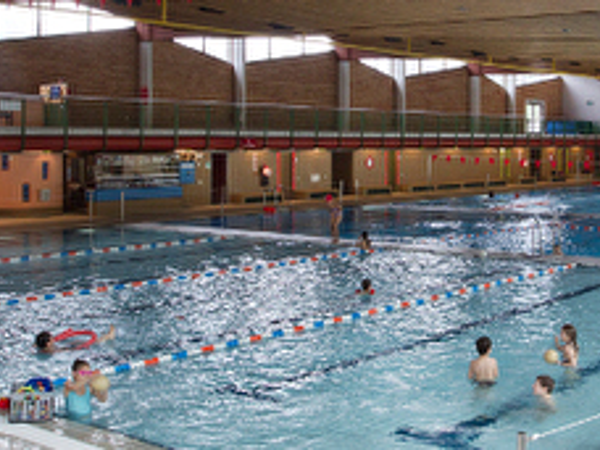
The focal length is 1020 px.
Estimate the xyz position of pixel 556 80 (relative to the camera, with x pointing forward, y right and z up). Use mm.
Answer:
(54924, 14039, 7948)

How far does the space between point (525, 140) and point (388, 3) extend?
26.6m

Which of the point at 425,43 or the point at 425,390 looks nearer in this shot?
the point at 425,390

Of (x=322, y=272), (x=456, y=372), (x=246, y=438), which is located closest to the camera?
(x=246, y=438)

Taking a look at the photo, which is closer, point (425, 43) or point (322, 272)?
point (322, 272)

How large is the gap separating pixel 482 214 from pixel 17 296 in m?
17.2

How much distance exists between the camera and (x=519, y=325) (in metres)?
11.5

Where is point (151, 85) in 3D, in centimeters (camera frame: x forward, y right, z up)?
(3385, -473, 450)

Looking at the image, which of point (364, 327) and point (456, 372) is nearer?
point (456, 372)

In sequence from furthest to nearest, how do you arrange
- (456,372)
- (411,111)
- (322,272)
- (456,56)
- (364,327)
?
(411,111) > (456,56) > (322,272) > (364,327) > (456,372)

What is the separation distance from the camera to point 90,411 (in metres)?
8.16

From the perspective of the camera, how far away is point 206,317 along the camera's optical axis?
498 inches

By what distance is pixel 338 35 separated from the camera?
27.2 m

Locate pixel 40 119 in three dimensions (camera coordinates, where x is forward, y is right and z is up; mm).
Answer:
(26287, -6340, 2605)

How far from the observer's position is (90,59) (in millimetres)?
32426

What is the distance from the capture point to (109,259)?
19116 mm

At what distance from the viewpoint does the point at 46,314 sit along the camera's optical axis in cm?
1304

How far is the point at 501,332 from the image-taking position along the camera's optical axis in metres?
11.0

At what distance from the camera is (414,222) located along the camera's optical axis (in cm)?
2654

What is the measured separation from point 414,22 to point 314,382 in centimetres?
1643

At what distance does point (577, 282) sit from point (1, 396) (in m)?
8.80

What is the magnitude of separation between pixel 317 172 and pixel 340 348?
2842 cm

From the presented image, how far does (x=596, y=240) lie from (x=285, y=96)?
63.3 feet
